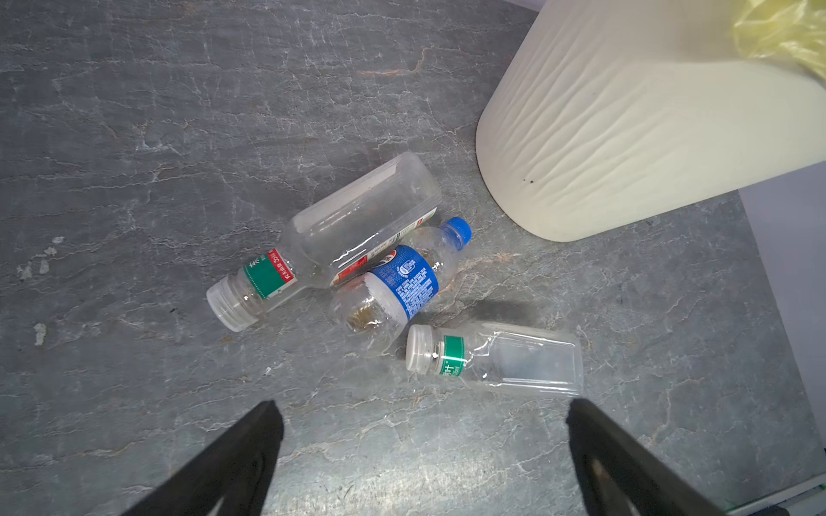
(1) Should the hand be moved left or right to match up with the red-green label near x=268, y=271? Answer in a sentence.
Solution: The red-green label near x=268, y=271 lies to the gripper's left.
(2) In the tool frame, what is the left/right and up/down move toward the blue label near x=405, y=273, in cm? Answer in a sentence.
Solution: The in-plane displacement from the gripper axis to the blue label near x=405, y=273 amounts to 0.8 centimetres to the left and 3.9 centimetres down.
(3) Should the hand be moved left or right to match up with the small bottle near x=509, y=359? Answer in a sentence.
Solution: The small bottle near x=509, y=359 lies to the gripper's right.
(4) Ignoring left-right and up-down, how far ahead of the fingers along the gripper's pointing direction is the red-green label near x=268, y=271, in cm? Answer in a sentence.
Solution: Depth-wise, along the approach, the red-green label near x=268, y=271 lies in front of the fingers by 13.9 centimetres.
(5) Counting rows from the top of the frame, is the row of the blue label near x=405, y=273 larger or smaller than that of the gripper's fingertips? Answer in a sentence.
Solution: The row number is smaller for the blue label near x=405, y=273.
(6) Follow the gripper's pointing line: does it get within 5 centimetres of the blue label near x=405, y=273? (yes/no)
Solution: yes
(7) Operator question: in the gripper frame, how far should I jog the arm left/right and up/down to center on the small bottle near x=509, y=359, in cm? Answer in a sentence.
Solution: To center the small bottle near x=509, y=359 on the tool axis, the gripper moves 8.5 centimetres to the right and 11.0 centimetres down.
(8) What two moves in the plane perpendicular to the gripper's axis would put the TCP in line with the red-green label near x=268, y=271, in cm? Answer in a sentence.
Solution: Aligning the claw with the red-green label near x=268, y=271 in gripper coordinates takes 11.6 centimetres to the left and 2.6 centimetres down.
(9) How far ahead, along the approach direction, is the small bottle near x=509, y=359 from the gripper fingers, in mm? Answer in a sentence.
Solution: The axial distance from the jaws to the small bottle near x=509, y=359 is 133 millimetres.
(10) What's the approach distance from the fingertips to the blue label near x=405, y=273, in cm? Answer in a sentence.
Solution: To be level with the blue label near x=405, y=273, the gripper must still advance 15.7 centimetres.
